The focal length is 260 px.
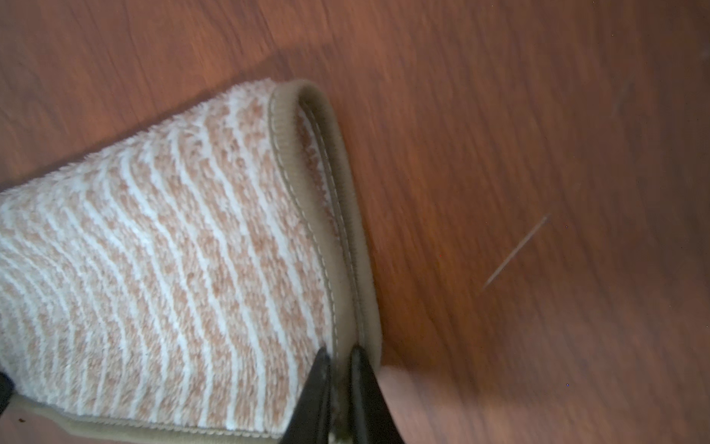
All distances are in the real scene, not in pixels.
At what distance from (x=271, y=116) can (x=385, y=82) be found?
0.037 metres

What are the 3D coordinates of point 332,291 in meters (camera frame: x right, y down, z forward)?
(-0.008, 0.022, 0.085)

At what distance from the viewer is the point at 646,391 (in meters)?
0.079

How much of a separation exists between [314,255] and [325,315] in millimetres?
20

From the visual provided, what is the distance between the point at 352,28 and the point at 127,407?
188 millimetres

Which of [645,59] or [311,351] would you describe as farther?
[311,351]

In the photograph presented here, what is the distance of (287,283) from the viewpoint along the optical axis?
0.092 metres

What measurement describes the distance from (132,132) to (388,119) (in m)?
0.111

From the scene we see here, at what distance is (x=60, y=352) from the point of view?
13.7cm

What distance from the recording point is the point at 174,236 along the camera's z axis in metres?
0.097

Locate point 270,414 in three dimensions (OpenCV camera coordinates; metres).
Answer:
(-0.035, 0.074, 0.104)

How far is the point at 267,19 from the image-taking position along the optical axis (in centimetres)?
8.4

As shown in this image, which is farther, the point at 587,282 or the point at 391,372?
the point at 391,372

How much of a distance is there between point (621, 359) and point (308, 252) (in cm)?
9.9

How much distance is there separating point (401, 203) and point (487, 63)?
4.3 cm

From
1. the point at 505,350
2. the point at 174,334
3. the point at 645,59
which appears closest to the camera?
the point at 645,59

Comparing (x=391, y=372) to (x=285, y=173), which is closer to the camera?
(x=285, y=173)

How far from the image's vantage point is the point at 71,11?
0.105m

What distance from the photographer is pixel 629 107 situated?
0.067 meters

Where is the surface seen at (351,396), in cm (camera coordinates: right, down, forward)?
(-0.1, 5.0, 7.9)

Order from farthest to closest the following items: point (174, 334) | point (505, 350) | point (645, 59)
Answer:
point (174, 334)
point (505, 350)
point (645, 59)

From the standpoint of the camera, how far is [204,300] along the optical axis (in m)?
0.100

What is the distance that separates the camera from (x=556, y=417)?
3.43 inches
